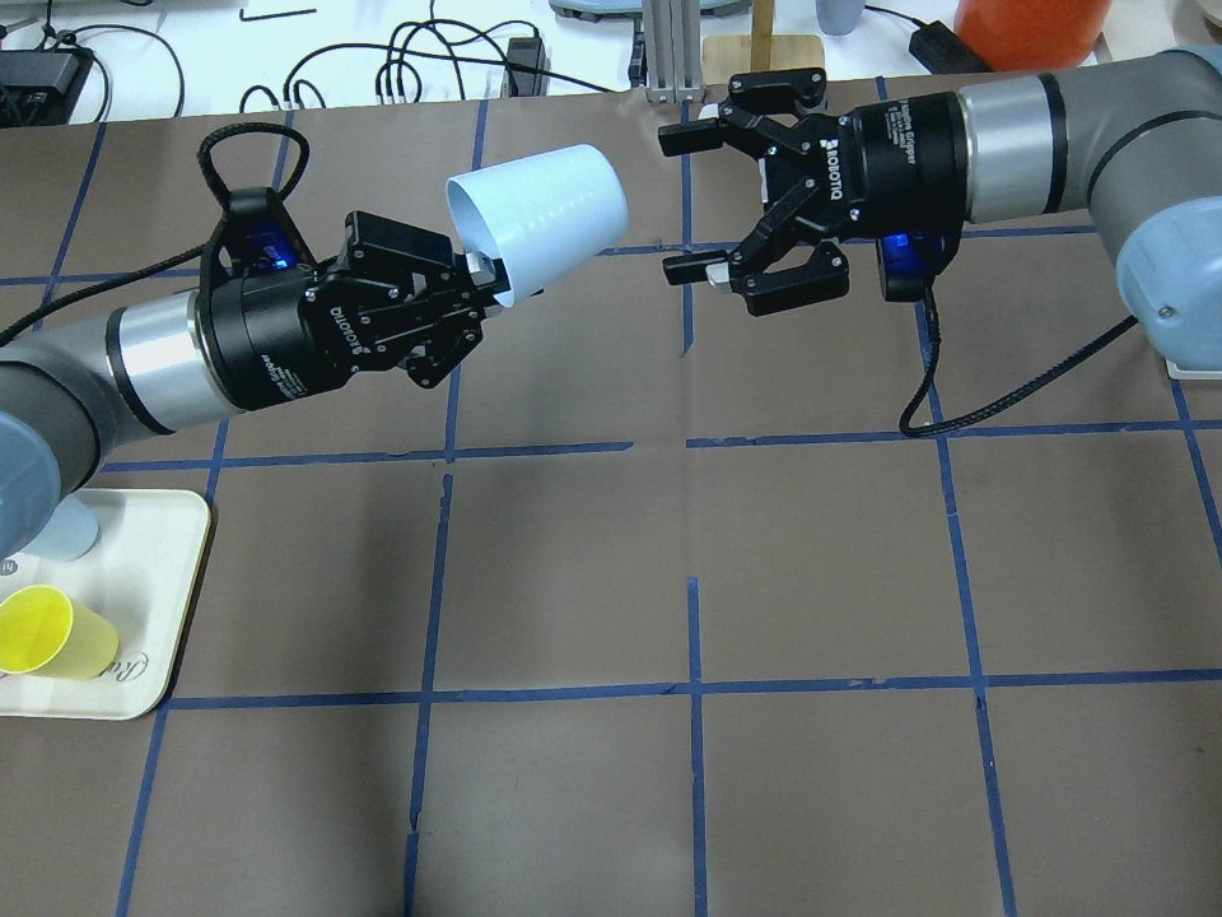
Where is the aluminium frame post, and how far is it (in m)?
(672, 28), 0.974 m
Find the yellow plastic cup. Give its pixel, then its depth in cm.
(41, 631), 80.7 cm
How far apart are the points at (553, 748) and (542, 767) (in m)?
0.018
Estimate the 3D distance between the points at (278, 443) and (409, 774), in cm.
36.6
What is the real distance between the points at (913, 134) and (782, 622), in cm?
46.1
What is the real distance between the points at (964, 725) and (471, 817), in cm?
42.6
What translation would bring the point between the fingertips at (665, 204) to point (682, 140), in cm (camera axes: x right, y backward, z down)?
1.1, -1.1, -4.3
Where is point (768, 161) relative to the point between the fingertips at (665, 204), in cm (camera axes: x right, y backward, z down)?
6.0, 1.9, -2.0
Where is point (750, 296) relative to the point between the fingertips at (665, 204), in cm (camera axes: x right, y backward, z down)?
4.8, 3.9, 6.2
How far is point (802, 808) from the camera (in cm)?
74.1
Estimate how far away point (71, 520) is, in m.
0.832
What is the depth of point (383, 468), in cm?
89.6
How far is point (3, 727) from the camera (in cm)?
80.0
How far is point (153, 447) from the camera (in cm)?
91.4
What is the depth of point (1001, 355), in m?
0.899
